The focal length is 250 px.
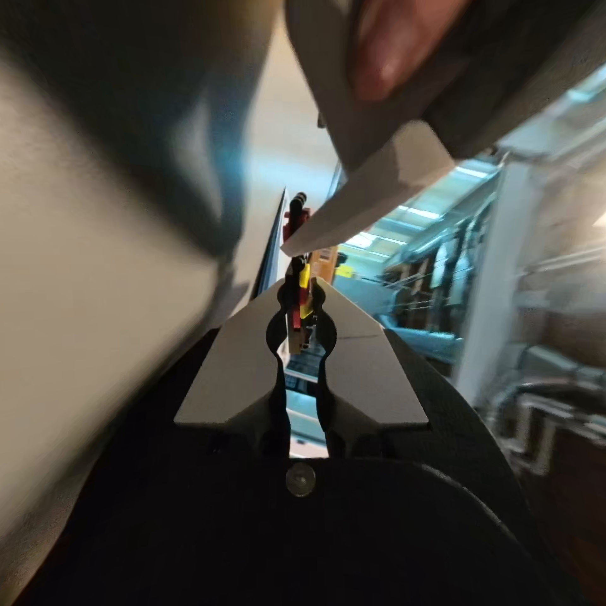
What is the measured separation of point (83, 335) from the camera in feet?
0.158

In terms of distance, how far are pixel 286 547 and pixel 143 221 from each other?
0.067 metres

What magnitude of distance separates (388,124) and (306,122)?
12.9 cm

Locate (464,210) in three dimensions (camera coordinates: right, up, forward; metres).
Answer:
(2.834, 1.615, 4.463)

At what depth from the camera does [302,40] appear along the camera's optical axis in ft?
0.209

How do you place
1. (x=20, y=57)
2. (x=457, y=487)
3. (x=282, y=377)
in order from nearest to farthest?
(x=20, y=57) → (x=457, y=487) → (x=282, y=377)

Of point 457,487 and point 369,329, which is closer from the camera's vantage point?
point 457,487

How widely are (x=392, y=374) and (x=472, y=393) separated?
10.776ft

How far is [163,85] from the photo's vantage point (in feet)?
0.162

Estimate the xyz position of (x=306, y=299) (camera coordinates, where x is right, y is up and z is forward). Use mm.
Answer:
(2, 2, 122)

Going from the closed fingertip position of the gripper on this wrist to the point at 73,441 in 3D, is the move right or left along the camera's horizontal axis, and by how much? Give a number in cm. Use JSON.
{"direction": "left", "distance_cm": 4.8}

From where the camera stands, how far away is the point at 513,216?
9.288 feet

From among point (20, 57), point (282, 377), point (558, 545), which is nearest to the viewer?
point (20, 57)

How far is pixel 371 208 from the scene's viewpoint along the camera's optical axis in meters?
0.072

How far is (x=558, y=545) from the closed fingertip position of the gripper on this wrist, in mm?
3808

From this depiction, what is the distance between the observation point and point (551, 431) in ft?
7.404

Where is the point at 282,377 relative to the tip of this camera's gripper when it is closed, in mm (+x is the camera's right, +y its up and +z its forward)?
(-6, -36, -77)

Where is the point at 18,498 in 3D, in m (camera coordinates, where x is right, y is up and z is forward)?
(-0.050, -0.034, 0.045)

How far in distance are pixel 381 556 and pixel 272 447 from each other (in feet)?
0.204

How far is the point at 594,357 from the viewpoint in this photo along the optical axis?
2277 millimetres

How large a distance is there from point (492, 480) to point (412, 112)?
85 mm

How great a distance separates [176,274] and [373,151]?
6.5 centimetres

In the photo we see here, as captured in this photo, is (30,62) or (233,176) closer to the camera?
(30,62)

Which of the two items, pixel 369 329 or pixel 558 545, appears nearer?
pixel 369 329

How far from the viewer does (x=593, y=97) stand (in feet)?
8.215

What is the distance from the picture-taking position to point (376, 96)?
0.207ft

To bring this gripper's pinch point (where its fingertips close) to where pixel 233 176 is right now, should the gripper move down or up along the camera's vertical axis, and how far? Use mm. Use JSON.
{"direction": "up", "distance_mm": 31}
